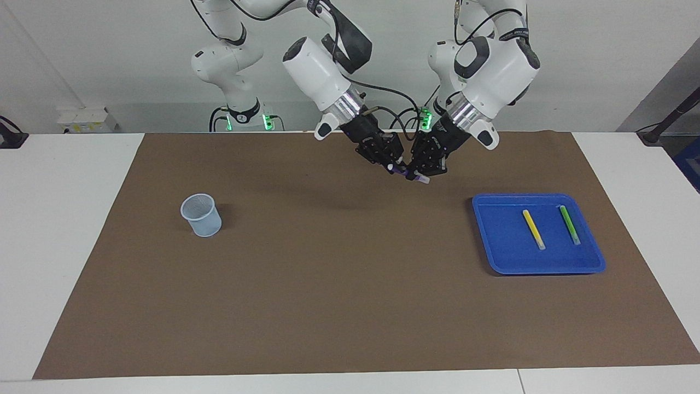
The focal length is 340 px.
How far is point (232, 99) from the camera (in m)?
1.233
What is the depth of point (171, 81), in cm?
175.8
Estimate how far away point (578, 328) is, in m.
0.848
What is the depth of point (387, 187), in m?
1.099
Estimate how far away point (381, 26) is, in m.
1.570
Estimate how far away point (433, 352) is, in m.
0.809
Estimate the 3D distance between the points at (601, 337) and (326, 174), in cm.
87.5
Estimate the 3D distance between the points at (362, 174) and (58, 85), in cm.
172.9
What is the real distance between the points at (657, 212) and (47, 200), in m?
1.918
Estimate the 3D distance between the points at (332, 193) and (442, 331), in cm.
51.2
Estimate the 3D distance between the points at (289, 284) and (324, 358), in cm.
21.0
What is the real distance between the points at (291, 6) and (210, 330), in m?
0.797
